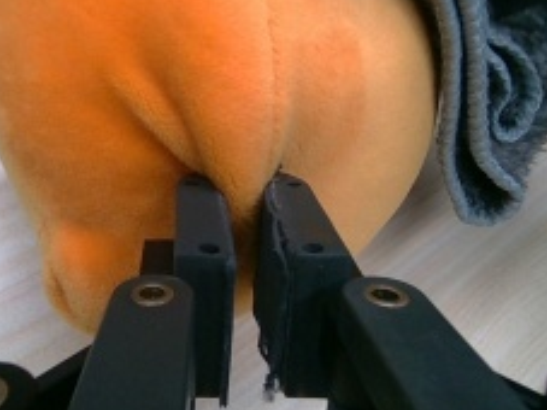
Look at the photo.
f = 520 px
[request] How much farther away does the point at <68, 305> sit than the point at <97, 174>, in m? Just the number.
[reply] 0.024
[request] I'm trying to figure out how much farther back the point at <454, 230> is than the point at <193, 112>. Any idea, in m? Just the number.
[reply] 0.128
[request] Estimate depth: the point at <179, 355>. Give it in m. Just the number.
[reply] 0.060
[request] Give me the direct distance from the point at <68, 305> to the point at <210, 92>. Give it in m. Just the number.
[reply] 0.068
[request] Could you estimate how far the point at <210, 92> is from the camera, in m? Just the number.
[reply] 0.087
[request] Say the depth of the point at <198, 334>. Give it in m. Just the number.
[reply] 0.080
